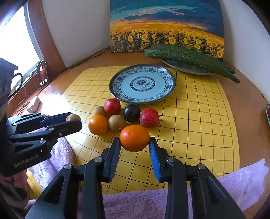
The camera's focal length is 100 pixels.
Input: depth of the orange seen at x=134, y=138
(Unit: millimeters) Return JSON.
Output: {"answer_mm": 109}
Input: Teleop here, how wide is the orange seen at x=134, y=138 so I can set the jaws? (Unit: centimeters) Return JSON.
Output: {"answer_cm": 3.3}
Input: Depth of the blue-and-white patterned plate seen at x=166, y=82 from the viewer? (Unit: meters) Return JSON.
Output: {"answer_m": 0.223}
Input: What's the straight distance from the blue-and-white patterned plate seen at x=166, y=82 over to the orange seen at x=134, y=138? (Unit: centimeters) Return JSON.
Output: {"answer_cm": 16.5}
